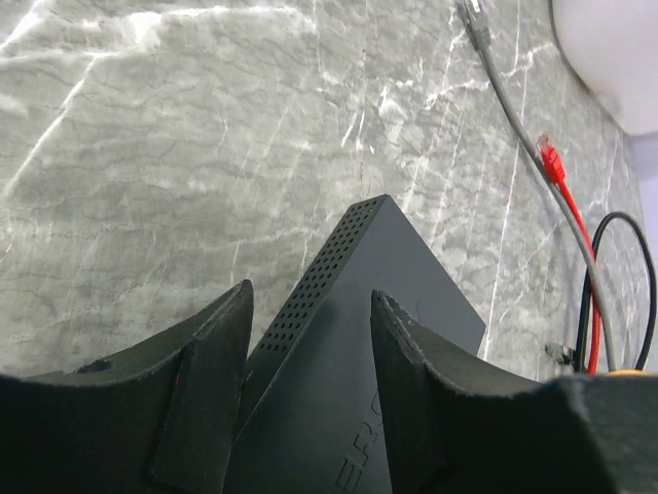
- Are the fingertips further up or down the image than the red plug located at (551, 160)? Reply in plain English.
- In the image, the fingertips appear further down.
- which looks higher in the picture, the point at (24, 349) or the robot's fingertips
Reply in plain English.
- In the picture, the robot's fingertips appear higher than the point at (24, 349).
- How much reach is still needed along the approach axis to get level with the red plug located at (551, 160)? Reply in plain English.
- Looks like 0.207 metres.
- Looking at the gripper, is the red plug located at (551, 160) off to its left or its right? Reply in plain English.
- Looks like right.
